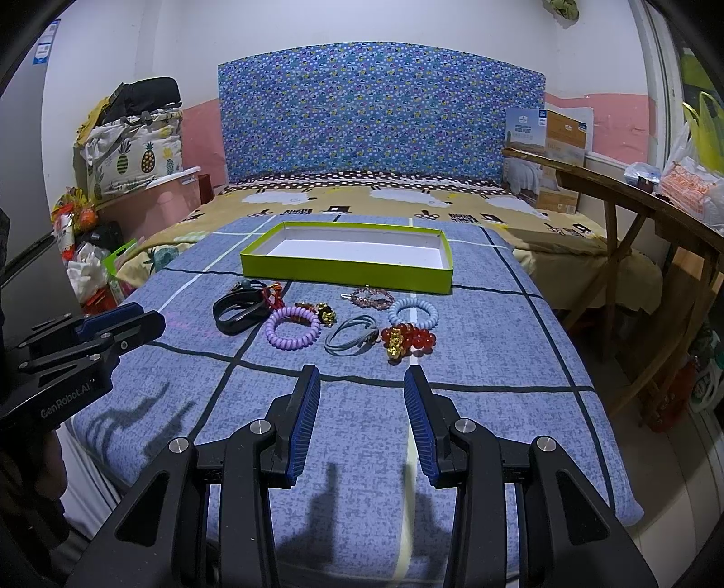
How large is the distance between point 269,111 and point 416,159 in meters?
0.905

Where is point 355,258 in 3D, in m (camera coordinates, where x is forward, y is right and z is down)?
(0.412, -0.007, -0.067)

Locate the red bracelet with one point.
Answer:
(407, 339)

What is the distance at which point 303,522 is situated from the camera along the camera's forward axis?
0.121m

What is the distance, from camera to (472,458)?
6.2 centimetres

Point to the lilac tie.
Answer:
(293,333)

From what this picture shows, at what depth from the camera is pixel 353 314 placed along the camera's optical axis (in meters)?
0.298

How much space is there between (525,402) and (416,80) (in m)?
1.623

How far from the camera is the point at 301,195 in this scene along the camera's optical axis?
110.0 centimetres

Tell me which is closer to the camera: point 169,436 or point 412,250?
point 169,436

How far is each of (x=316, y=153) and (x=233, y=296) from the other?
140.8 cm

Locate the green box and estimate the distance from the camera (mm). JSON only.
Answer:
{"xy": [349, 272], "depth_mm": 336}

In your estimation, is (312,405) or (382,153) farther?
(382,153)

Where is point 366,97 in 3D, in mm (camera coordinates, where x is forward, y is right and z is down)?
(1221, 33, -1125)

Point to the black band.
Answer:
(238, 312)

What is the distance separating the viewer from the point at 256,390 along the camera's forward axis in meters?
0.205

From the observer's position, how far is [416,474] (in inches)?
5.92

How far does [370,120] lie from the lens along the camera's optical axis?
51.01 inches

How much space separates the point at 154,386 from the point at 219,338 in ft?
0.282

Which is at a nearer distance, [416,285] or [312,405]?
[312,405]

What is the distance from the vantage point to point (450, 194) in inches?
46.56
